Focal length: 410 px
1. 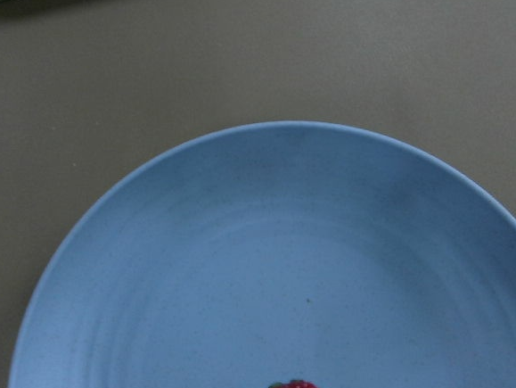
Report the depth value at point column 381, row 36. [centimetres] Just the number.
20.5
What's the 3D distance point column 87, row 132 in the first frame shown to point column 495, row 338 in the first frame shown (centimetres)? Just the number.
21.5
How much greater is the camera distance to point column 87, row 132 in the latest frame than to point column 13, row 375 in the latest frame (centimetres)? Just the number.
4.7
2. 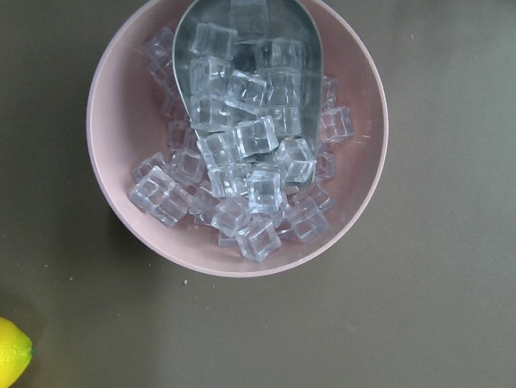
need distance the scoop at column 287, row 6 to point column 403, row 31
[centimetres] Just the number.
16.9
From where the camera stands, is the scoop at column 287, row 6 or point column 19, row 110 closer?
scoop at column 287, row 6
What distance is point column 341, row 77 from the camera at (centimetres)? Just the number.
31.2
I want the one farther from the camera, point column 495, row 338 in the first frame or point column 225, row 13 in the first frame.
point column 225, row 13 in the first frame
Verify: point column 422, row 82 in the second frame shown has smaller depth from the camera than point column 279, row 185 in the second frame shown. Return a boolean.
false
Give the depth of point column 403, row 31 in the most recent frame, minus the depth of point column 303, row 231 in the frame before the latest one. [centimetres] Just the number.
18.6
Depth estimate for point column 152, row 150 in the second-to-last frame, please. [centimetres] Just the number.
21.2
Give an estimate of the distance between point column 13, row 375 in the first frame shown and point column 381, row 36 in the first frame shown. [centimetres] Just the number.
22.6
